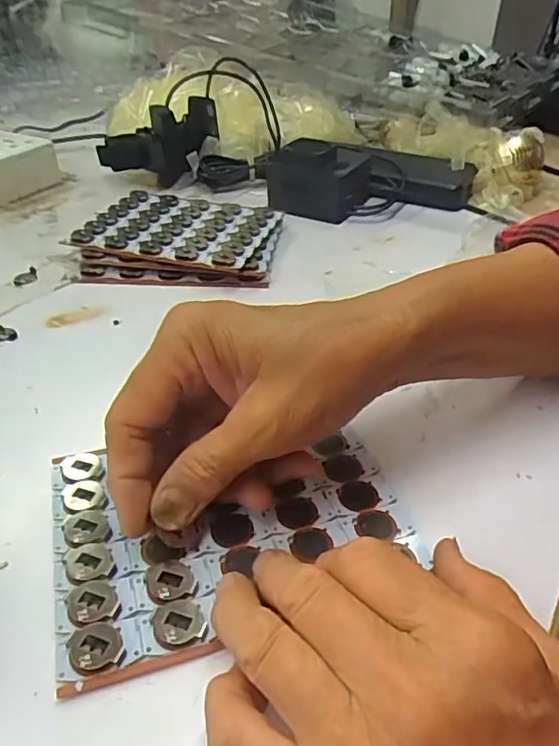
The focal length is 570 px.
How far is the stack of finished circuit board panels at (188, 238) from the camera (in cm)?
47.2
